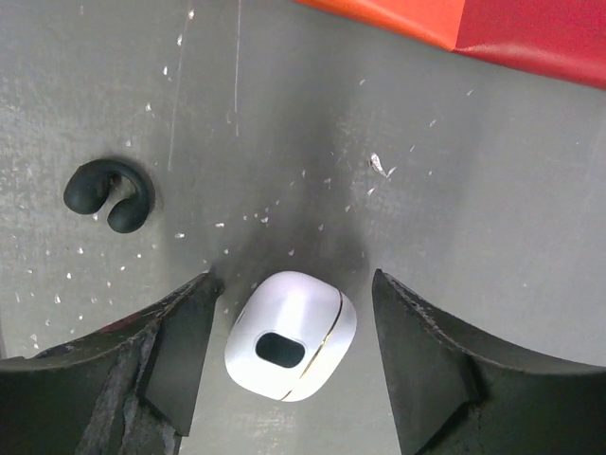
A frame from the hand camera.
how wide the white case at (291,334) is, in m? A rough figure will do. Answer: 0.04 meters
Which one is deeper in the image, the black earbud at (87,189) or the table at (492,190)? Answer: The table
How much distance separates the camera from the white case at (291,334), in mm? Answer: 139 millimeters
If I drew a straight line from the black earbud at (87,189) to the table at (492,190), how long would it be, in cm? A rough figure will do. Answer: 15 centimeters
